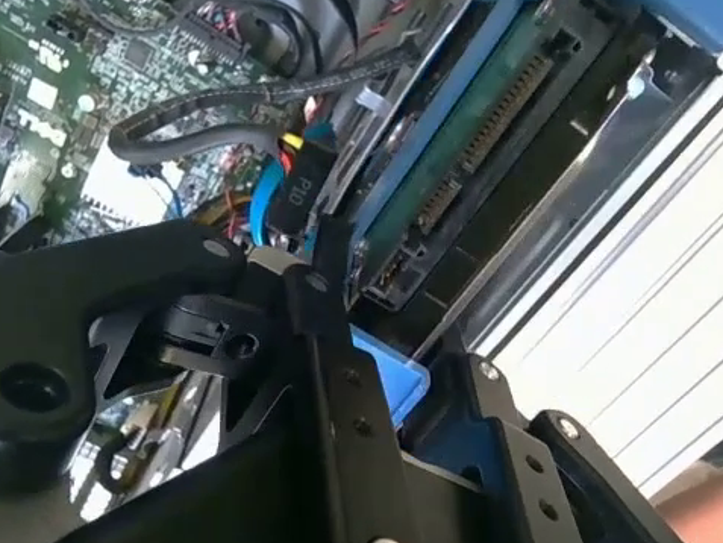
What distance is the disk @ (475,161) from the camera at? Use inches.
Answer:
7.0 in
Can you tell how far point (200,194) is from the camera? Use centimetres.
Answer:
33.8 cm
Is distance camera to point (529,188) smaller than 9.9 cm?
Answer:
no
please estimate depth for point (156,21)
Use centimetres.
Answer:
30.2 cm
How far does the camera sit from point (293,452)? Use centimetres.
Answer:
8.3 cm
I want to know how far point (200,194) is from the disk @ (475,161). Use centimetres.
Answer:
20.3 cm
